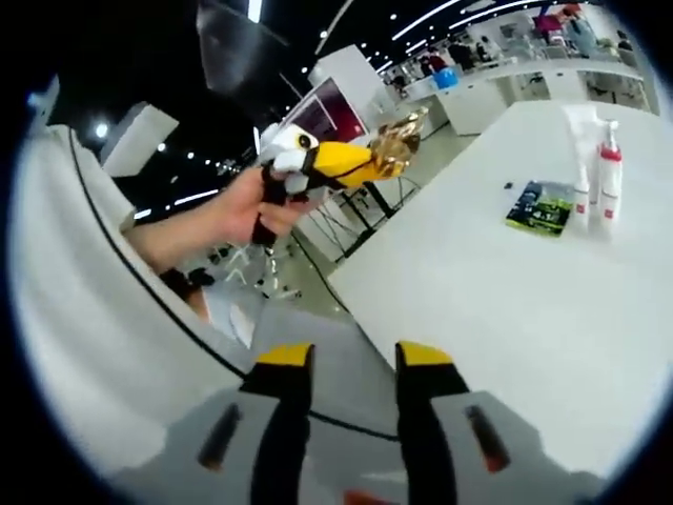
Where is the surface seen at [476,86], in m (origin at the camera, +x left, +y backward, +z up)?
(-1.461, -1.753, 1.859)

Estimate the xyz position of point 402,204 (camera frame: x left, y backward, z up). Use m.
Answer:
(-0.530, -2.242, 0.435)

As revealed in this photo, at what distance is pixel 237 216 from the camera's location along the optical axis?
248 mm

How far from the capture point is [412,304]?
1.109 ft

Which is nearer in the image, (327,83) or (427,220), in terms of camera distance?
(427,220)

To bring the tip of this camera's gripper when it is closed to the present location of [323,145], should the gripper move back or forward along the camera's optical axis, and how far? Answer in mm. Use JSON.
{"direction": "forward", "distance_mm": 50}

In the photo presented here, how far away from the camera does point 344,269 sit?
0.535 metres

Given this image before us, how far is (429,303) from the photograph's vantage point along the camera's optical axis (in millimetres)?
319

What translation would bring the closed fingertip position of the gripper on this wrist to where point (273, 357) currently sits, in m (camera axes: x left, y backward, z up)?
(0.048, 0.037, 0.002)

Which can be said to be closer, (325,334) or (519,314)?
(519,314)

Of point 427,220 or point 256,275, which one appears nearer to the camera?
point 427,220

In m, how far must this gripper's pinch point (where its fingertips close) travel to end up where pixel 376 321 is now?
0.243

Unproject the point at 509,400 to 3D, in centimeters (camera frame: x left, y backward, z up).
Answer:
(-16.9, -14.5, -16.5)

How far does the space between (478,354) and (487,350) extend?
0.037 feet

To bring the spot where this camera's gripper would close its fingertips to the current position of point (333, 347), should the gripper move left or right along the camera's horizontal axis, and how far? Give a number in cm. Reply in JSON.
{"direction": "left", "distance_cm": 3.9}

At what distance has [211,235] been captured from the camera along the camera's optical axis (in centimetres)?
25.1

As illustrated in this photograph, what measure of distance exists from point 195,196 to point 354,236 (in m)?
4.436

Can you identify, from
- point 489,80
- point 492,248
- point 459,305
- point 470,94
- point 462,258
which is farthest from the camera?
point 470,94

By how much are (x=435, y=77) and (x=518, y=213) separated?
3005mm

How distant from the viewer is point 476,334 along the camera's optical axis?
0.766 feet

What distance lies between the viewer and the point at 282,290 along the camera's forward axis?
8.010 feet

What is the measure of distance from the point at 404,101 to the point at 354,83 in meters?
1.217

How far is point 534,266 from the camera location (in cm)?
23.4

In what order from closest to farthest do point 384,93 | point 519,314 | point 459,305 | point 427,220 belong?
1. point 519,314
2. point 459,305
3. point 427,220
4. point 384,93

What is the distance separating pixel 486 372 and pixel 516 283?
0.429 ft

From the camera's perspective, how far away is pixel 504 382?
16.5 cm

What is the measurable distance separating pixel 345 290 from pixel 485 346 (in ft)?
1.030
